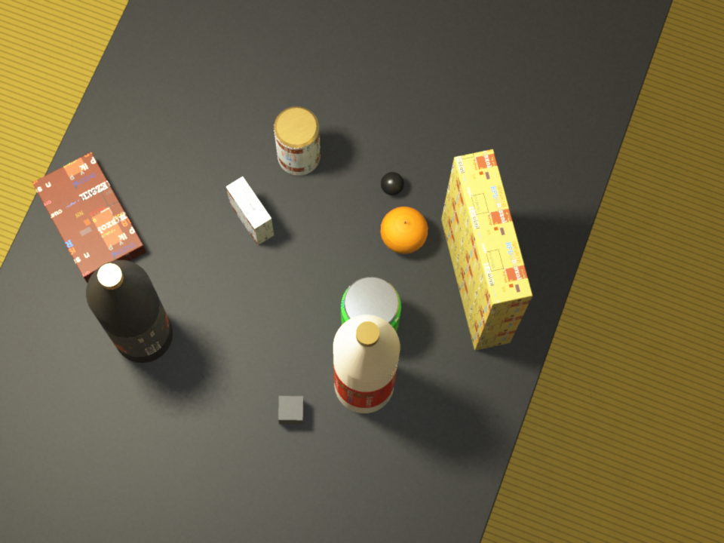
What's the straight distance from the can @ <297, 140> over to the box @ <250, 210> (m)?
Approximately 0.12 m
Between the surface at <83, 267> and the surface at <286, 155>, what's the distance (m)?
Approximately 0.34 m
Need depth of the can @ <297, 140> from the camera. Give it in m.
Approximately 2.03 m
